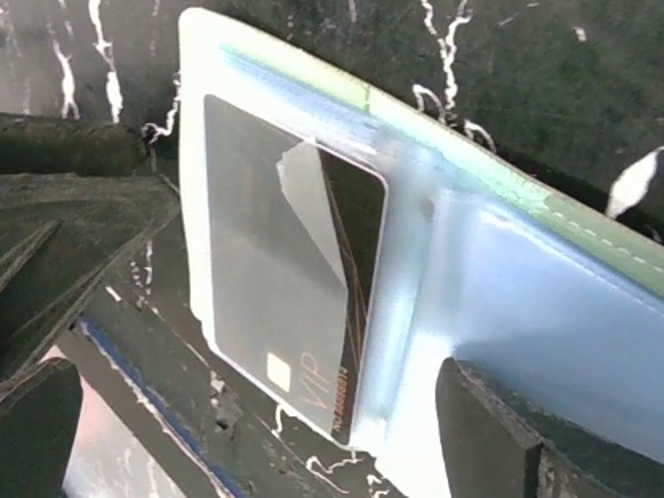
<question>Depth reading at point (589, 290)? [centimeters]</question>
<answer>11.7 cm from the camera.</answer>
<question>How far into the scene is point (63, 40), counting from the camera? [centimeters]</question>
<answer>Point (63, 40) sits about 24.0 cm away.</answer>
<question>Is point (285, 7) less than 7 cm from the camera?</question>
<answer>no</answer>
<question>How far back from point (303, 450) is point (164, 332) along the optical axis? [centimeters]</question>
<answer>Close to 5.2 cm.</answer>
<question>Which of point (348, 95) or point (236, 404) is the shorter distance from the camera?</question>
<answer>It looks like point (348, 95) is nearer.</answer>
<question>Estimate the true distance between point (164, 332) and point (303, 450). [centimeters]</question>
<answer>I'd say 8.8 cm.</answer>
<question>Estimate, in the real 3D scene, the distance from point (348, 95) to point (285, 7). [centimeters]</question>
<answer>Straight line: 2.7 cm.</answer>
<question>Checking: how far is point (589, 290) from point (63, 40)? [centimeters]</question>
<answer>It's about 20.0 cm.</answer>
